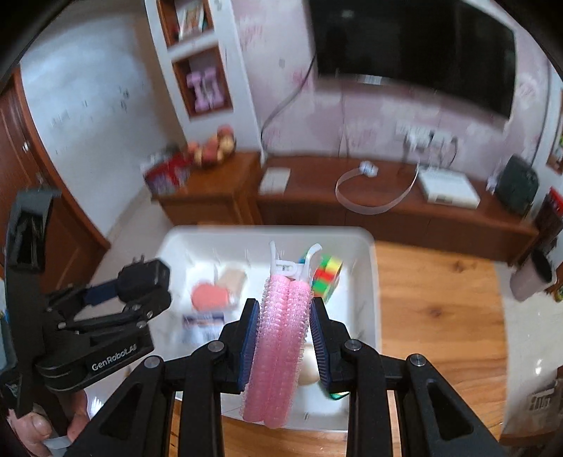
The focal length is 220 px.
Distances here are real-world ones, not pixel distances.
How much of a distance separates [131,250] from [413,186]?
1.943 metres

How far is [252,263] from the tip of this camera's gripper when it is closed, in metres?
0.243

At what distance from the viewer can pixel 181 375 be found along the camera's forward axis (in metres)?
0.061

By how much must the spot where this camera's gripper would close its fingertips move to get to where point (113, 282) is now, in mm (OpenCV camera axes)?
(-173, -2, 37)

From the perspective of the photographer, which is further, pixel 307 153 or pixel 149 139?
pixel 149 139

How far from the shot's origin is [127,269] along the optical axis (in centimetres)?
17.3

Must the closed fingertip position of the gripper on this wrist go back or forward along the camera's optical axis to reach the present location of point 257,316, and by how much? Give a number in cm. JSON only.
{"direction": "back", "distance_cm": 2.5}

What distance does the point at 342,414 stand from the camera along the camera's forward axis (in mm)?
208

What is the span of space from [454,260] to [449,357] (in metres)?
0.189

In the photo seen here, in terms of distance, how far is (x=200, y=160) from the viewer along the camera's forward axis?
3.002 feet

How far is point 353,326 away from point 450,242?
0.979 metres

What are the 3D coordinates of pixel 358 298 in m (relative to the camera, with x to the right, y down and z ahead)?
(0.105, 0.072, 0.293)

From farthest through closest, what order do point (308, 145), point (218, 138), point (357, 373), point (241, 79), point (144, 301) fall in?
1. point (308, 145)
2. point (218, 138)
3. point (241, 79)
4. point (144, 301)
5. point (357, 373)

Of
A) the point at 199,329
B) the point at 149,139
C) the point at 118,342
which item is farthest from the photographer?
the point at 149,139

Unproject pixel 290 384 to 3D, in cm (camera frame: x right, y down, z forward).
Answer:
(0.3, 6.6, 9.1)

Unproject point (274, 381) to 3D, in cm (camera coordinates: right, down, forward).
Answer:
(-0.5, 6.4, 9.1)

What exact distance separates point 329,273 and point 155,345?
0.287 m

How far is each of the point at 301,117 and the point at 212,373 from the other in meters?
1.175

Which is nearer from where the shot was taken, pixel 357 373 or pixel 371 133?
pixel 357 373

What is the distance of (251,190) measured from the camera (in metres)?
0.996

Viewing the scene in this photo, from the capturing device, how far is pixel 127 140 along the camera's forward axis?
58.45 inches

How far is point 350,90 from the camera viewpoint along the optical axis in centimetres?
80.1

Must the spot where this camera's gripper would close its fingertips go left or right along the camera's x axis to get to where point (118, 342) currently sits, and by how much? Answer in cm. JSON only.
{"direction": "left", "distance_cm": 9.7}

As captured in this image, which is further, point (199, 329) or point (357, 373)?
point (199, 329)

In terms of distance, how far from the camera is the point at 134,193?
1738 mm

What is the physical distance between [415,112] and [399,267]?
0.955m

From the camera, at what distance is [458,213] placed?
752 mm
